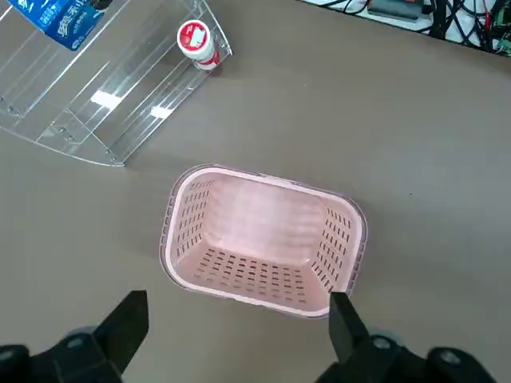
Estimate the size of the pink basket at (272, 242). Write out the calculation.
Real size ≈ 29.9 cm
Opposite edges: (165, 218), (359, 263)
Size in the image = √((359 - 165)² + (263 - 218)²) = 199 px
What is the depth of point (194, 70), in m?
0.604
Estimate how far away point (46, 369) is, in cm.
9.2
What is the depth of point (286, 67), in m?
0.602
